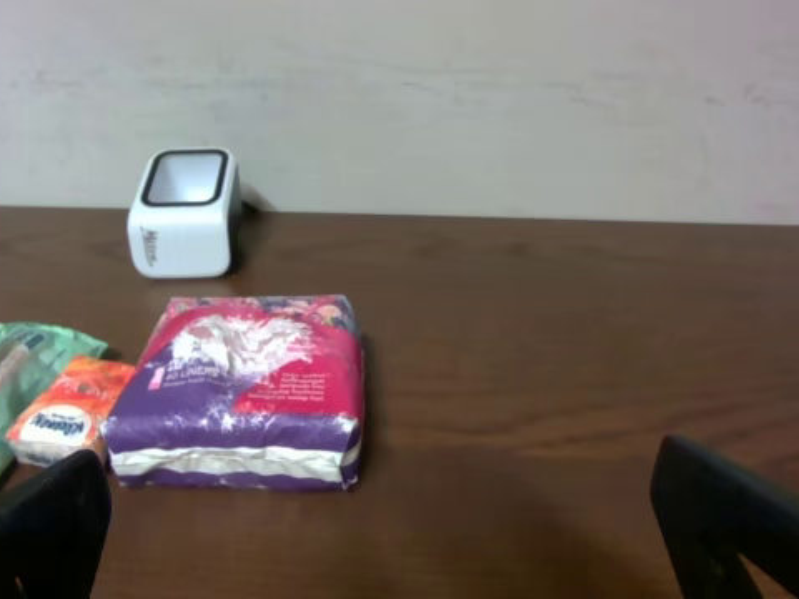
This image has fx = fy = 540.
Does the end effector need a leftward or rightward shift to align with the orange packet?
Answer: Left.
